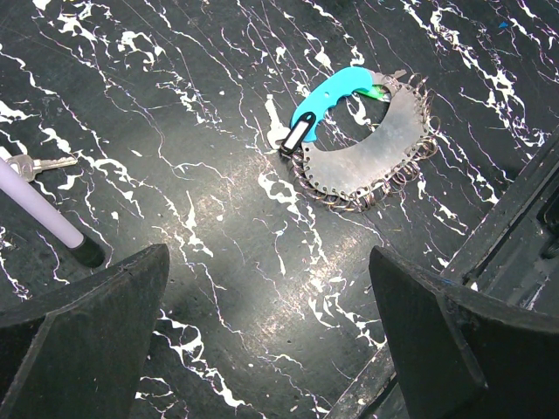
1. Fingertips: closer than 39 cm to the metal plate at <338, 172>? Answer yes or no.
yes
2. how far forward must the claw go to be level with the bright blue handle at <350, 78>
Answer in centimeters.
Still 26.3 cm.
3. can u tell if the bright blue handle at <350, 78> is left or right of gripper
Right.
